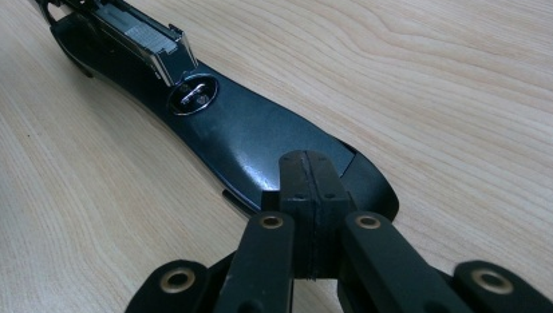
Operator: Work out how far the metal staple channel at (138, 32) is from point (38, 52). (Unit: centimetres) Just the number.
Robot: 13.5
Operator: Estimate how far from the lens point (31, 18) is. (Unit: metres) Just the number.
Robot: 0.237
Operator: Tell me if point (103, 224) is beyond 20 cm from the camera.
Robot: Nope
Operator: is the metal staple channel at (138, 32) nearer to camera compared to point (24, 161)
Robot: Yep
